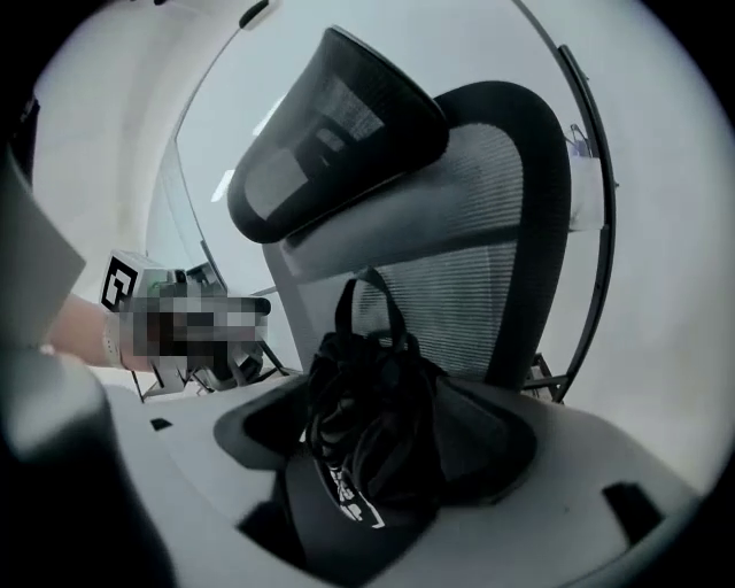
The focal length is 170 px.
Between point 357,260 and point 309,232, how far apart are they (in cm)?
11.3

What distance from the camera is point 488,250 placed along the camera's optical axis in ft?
0.497

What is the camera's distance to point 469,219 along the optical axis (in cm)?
15.3

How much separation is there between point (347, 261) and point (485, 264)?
18.7 cm

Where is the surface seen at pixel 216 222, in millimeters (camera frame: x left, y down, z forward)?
(576, -270, 506)

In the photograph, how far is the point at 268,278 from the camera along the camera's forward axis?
53.3cm

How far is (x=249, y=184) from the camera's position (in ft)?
0.768

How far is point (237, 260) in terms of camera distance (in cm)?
56.3

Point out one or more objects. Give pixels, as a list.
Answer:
- bag (369, 442)

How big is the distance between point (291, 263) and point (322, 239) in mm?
121

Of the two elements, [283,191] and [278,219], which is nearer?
[283,191]

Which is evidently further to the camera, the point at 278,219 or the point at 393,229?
the point at 278,219

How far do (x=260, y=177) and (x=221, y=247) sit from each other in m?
0.552

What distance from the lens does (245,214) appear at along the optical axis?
0.262 m

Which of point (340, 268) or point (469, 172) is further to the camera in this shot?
point (340, 268)

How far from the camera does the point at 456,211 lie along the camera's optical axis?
15.7 cm

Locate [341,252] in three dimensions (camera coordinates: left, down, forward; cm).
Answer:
(4.1, -6.4, 26.3)

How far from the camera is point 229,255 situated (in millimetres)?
572
